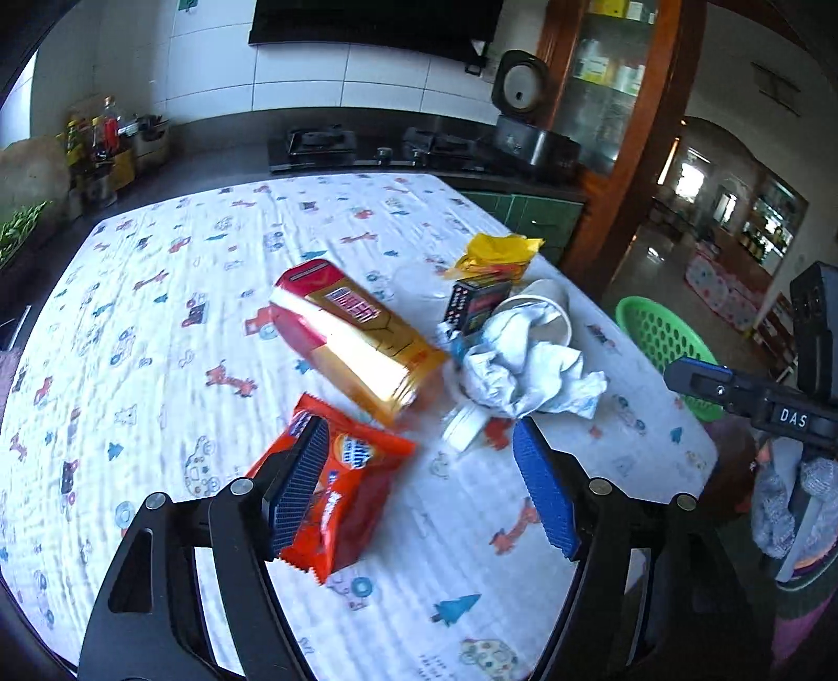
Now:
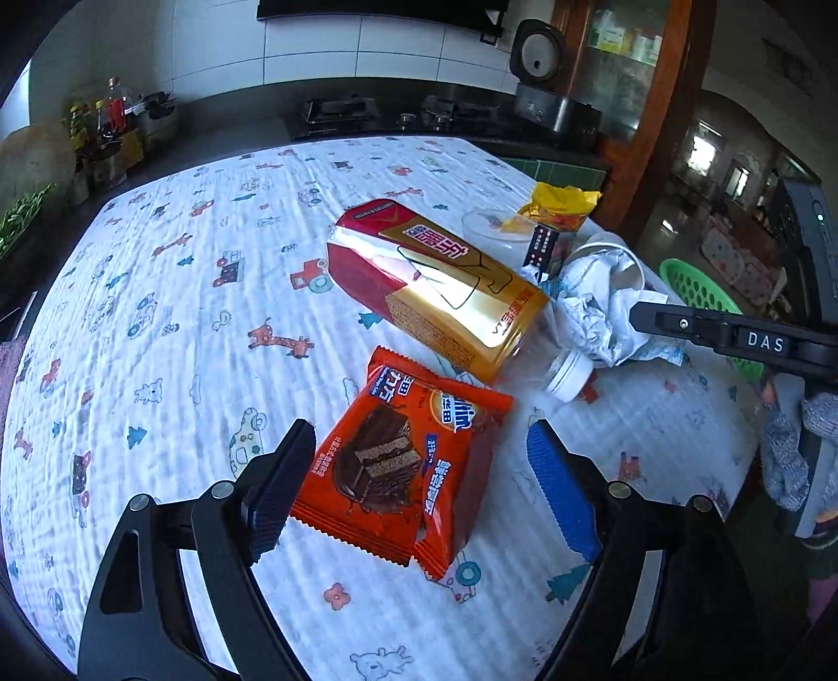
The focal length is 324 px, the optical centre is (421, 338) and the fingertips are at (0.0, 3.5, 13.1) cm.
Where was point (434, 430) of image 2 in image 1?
[336, 467]
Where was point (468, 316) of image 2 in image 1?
[368, 374]
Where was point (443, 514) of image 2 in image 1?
[331, 536]
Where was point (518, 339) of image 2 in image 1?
[410, 396]
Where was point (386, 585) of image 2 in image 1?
[295, 586]
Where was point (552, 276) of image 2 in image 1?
[470, 331]
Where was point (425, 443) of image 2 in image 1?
[328, 477]
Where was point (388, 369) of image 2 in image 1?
[307, 413]
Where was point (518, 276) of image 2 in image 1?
[420, 338]
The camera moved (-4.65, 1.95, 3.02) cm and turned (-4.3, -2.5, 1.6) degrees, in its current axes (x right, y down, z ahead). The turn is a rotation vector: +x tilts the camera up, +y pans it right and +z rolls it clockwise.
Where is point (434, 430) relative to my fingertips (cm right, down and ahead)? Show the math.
Match in image 1: (336, 467)
Lens distortion: too large to triangulate
Depth by eye ≈ 14.9 cm
Right of the camera ≈ 0.6 cm
Down from the camera ≈ 4.4 cm
From the fingertips = (right, down, depth) - fingertips = (0.6, 4.4, 14.9) - (0.0, 3.5, 13.1) = (0.6, 0.9, 1.8) cm
If I closed now, would that point be between the fingertips? no
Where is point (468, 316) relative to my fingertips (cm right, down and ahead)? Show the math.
Match in image 1: (368, 374)
Lens distortion: small
Corrected for the turn = (368, 374) rotated by (4.3, 2.5, -1.6) degrees = (383, 351)
Shift in x = 383 - 468 = -85 px
Pixels from centre = 383 - 421 = -38 px
Depth = (focal length · move right - pixels from centre · move ahead) / shift = (324 · (-4.65) - (-38) · 3.02) / (-85) = (-1506.6 - (-114.76)) / (-85) = -1391.84 / (-85) = 16.4 cm
Right of the camera = (x - centre x) · depth / focal length = (468 - 421) · 16.4 / 324 = 2.4 cm
Down from the camera = (y - centre y) · depth / focal length = (316 - 338) · 16.4 / 324 = -1.1 cm
From the fingertips = (right, down, depth) - fingertips = (2.4, -1.1, 16.4) - (0.0, 3.5, 13.1) = (2.4, -4.6, 3.3) cm
If I closed now, would that point be between the fingertips? no
